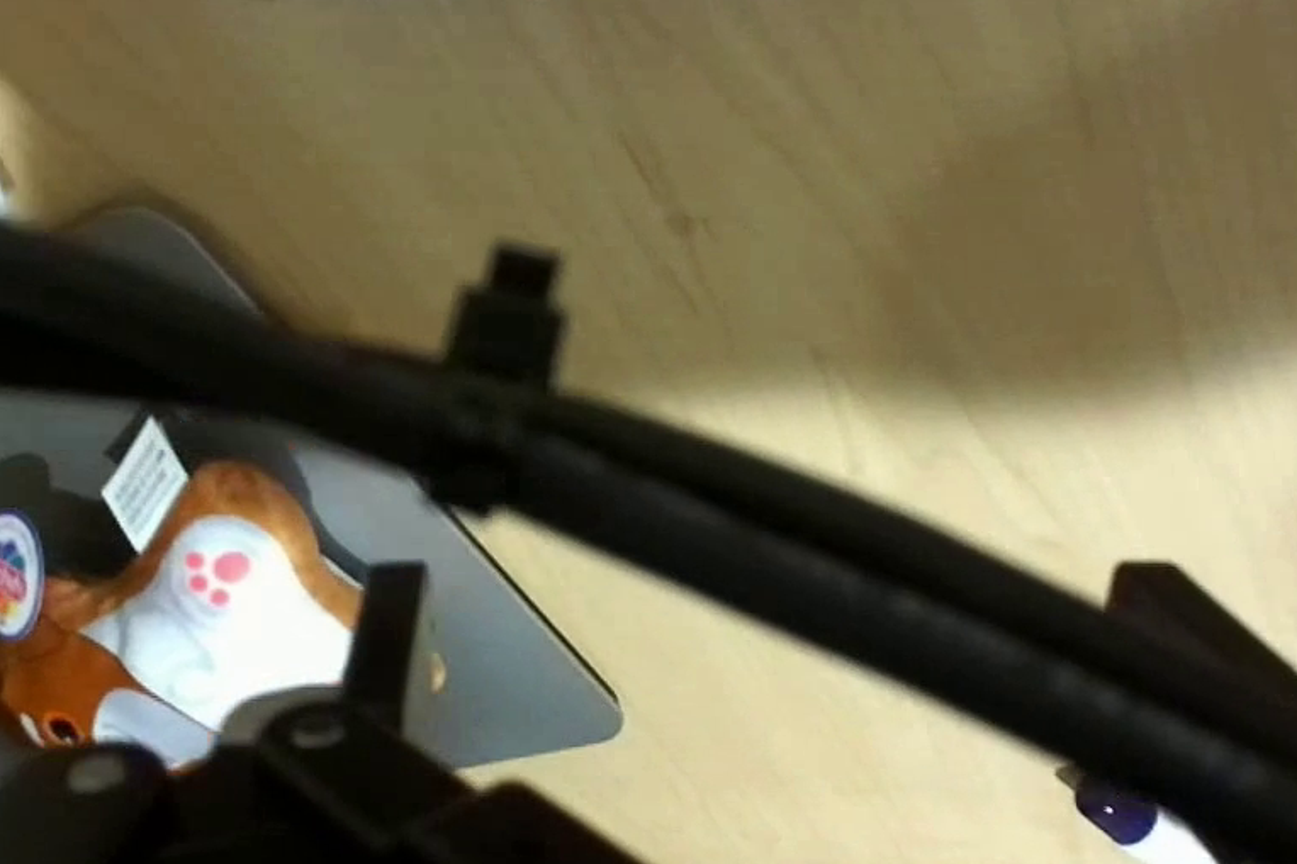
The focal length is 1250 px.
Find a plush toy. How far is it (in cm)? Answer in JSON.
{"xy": [213, 628], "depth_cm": 32.9}
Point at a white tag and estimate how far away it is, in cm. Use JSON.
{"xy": [145, 484], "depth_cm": 34.6}
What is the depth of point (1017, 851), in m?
0.448
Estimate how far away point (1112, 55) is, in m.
0.241
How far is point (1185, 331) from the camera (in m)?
0.282
